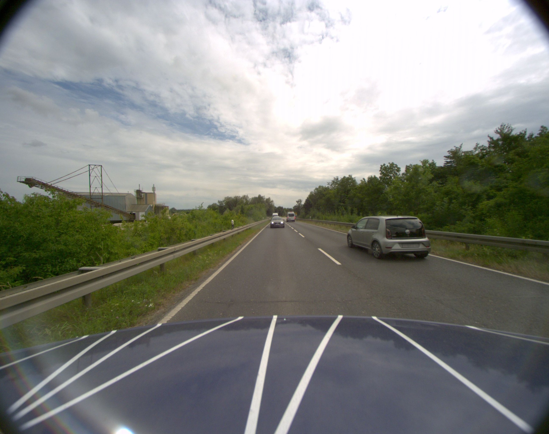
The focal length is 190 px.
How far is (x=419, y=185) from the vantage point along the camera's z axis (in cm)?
1520

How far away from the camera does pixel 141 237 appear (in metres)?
8.69

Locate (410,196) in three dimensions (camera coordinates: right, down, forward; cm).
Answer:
(1039, -171, 1488)

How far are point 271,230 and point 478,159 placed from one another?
24.9m

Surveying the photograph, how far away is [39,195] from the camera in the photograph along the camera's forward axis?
4.23 m

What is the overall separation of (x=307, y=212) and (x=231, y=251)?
4960 cm

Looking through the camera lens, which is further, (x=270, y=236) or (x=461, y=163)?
(x=461, y=163)

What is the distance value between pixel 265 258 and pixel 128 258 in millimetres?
4743

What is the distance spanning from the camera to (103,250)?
4938mm

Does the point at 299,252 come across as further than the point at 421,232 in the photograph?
Yes

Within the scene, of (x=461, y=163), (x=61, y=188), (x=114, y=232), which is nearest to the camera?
(x=114, y=232)

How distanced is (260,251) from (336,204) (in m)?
38.2

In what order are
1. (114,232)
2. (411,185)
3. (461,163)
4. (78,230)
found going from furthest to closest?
(461,163) → (411,185) → (114,232) → (78,230)

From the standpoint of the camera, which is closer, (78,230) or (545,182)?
(78,230)

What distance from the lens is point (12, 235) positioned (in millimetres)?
3427

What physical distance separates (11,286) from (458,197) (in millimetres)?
18024

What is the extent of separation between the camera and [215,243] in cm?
819

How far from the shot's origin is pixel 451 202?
1220 centimetres

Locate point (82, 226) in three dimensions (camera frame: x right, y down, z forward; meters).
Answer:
(-4.59, 0.18, 4.59)

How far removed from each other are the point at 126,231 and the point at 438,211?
16.6 m

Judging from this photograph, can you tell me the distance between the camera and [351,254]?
316 inches

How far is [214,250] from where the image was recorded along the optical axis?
8.46 meters

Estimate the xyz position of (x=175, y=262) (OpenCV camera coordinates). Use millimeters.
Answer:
(-2568, 1113, 4948)
